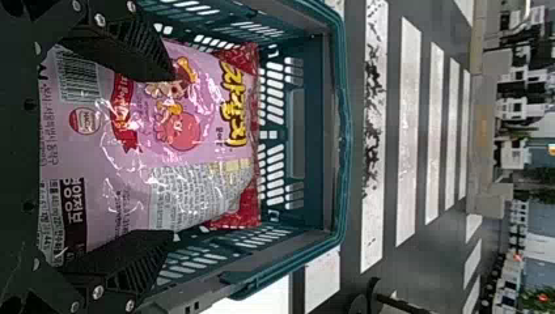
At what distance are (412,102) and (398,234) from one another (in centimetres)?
139.0

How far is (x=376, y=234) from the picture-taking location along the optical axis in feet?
8.145

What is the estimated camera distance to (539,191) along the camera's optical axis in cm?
1052.4

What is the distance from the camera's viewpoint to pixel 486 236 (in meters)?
7.755

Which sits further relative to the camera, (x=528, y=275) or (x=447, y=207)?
(x=528, y=275)

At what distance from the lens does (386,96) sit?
249.9 centimetres

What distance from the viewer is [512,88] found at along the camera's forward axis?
7019mm

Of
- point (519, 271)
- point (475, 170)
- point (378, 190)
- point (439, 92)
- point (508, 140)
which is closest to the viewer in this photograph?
point (378, 190)

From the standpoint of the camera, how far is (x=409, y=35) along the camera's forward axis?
282.3 cm

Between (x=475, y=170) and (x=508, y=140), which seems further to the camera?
(x=508, y=140)

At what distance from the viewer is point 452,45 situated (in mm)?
4079

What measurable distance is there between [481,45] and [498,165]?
12.706ft

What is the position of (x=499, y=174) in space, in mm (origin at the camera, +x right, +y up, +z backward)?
(6120, -525, -7761)

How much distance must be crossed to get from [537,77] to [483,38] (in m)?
3.635

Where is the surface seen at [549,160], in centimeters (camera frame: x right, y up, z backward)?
(999.5, -16.9, -1036.9)

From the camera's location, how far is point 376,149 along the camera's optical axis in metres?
2.404

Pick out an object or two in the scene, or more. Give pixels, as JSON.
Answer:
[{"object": "blue-green crate", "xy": [337, 124]}]

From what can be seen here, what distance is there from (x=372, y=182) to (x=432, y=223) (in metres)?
2.009
